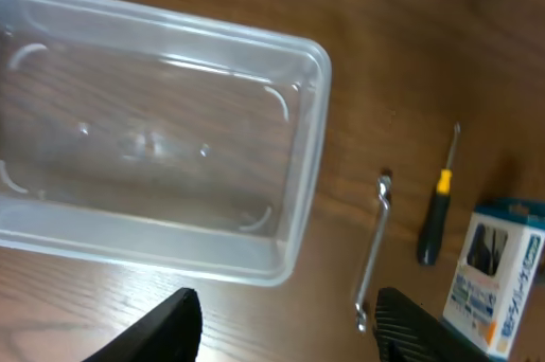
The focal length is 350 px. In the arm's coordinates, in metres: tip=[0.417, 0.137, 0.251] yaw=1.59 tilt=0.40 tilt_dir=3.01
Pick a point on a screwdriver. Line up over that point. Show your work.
Screwdriver: pixel (429, 238)
Going straight down, the gripper lands at: (267, 213)
Gap right in the image: about 0.164 m
Gap up in the image: about -0.024 m
Image right, in the arm's axes = (cos(yaw), sin(yaw)) = (cos(1.59), sin(1.59)) = (-0.019, 1.000)
Image up, in the arm's axes = (-sin(yaw), cos(yaw)) = (-1.000, -0.019)
Move = gap right * image right + gap up * image up = 0.164 * (-0.019, 1.000) + (-0.024) * (-1.000, -0.019) = (0.021, 0.164) m
Target = tip + move = (0.417, 0.137) + (0.021, 0.164) = (0.438, 0.301) m
Length of the move = sqrt(0.021^2 + 0.164^2) = 0.165 m
Already lined up (within 0.02 m)? 0.165 >= 0.02, so no
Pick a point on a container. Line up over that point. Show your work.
Container: pixel (135, 126)
Going straight down, the gripper lands at: (267, 213)
Gap right in the image: about -0.133 m
Gap up in the image: about 0.089 m
Image right, in the arm's axes = (cos(yaw), sin(yaw)) = (cos(1.59), sin(1.59)) = (-0.019, 1.000)
Image up, in the arm's axes = (-sin(yaw), cos(yaw)) = (-1.000, -0.019)
Move = gap right * image right + gap up * image up = -0.133 * (-0.019, 1.000) + 0.089 * (-1.000, -0.019) = (-0.086, -0.135) m
Target = tip + move = (0.417, 0.137) + (-0.086, -0.135) = (0.331, 0.002) m
Length of the move = sqrt((-0.086)^2 + (-0.135)^2) = 0.160 m
Already lined up (within 0.02 m)? 0.160 >= 0.02, so no
